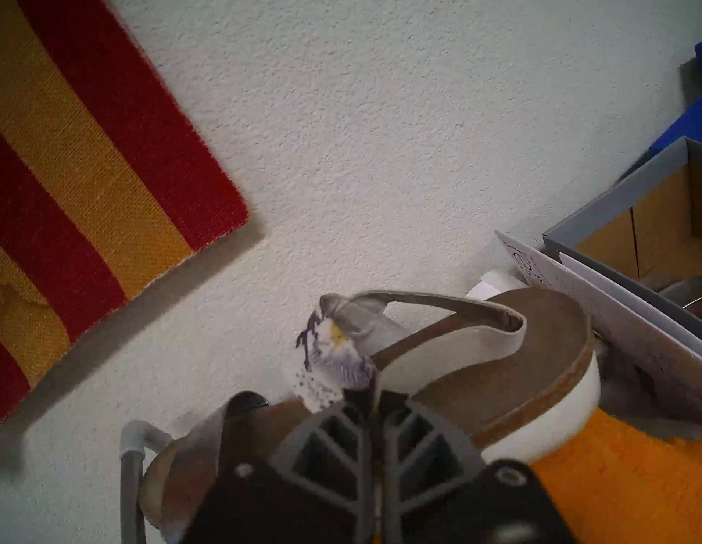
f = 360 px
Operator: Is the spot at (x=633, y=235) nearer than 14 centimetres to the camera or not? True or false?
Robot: False
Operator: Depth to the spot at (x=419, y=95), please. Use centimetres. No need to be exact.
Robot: Depth: 26 centimetres.
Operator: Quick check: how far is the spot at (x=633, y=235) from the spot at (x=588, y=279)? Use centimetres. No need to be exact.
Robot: About 16 centimetres apart.
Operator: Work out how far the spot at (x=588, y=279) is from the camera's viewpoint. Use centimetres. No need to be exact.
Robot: Roughly 19 centimetres from the viewpoint.
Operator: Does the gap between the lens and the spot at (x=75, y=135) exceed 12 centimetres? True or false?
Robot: True
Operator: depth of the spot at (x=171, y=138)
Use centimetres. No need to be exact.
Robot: The camera is 21 centimetres from the spot at (x=171, y=138).
